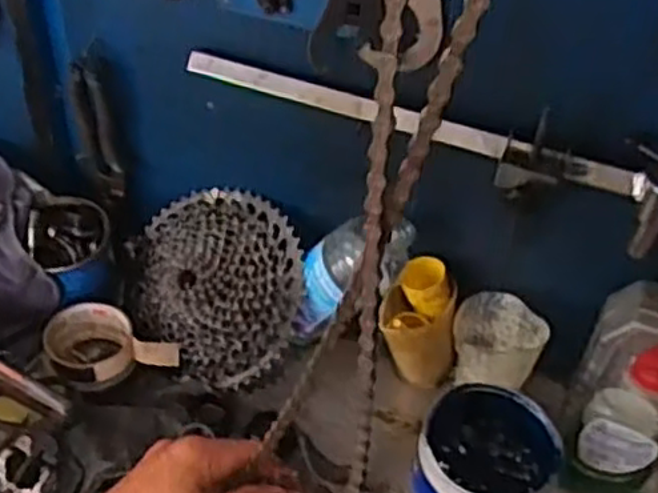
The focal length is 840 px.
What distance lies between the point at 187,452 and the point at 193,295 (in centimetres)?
28.3

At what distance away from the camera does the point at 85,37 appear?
0.763m

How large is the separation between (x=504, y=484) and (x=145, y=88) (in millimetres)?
470

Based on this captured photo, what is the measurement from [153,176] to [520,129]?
0.380 metres

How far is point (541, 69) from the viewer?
2.026ft

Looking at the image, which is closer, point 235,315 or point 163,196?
point 235,315

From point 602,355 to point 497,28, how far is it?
0.276m

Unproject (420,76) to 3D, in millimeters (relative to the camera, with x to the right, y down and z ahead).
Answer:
(69, -132, 667)

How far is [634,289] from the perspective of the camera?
2.304 feet

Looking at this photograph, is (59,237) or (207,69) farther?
(59,237)

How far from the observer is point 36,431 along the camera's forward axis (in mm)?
687

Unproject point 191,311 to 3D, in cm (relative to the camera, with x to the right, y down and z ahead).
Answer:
(-12.8, 6.0, 76.8)

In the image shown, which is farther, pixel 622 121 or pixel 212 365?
pixel 212 365

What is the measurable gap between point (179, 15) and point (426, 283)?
0.317 m

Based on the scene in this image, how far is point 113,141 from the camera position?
0.827m

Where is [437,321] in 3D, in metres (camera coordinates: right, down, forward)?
(0.093, 0.066, 0.765)

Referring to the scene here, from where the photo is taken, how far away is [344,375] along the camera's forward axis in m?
0.790

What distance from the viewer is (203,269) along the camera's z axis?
0.764m

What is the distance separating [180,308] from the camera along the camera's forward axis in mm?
772

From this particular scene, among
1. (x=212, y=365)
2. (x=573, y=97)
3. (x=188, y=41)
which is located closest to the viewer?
(x=573, y=97)

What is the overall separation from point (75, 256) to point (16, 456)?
202mm

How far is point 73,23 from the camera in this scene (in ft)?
2.504

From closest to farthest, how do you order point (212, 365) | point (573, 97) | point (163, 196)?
point (573, 97)
point (212, 365)
point (163, 196)
